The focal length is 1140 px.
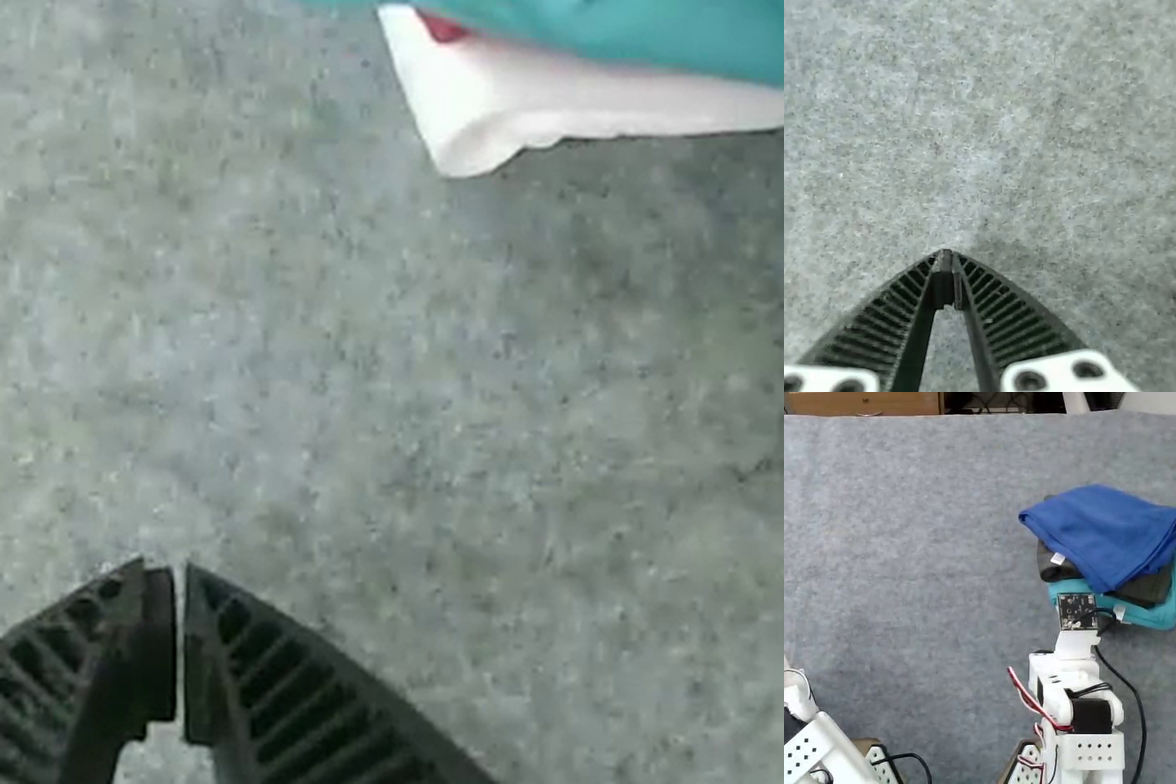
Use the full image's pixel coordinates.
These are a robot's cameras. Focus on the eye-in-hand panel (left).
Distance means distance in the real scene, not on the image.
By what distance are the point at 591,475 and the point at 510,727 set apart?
3.1 cm

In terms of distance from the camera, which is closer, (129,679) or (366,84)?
(129,679)

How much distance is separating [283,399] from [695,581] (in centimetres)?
5.2

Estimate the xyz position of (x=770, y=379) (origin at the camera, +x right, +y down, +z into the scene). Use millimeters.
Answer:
(43, -1, 140)

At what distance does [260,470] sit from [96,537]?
0.021 meters

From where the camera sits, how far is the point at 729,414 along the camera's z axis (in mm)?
139

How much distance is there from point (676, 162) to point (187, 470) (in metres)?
0.068

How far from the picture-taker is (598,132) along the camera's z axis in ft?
0.417

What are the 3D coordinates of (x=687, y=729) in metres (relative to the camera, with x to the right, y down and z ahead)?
(0.033, 0.039, 0.134)

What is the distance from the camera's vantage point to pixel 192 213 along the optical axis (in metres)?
0.137

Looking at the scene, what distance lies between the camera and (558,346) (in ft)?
0.454

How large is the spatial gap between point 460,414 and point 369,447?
1.1 cm

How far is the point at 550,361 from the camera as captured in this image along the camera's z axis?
0.138m

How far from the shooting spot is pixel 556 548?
13.6 centimetres

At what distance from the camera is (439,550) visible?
134mm

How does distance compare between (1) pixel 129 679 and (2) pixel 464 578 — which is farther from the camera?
(2) pixel 464 578

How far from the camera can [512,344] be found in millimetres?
138

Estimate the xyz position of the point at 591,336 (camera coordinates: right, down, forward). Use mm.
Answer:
(23, -6, 139)

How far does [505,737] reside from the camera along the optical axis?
132mm

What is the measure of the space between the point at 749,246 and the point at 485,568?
0.049 meters

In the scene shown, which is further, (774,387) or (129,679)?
(774,387)
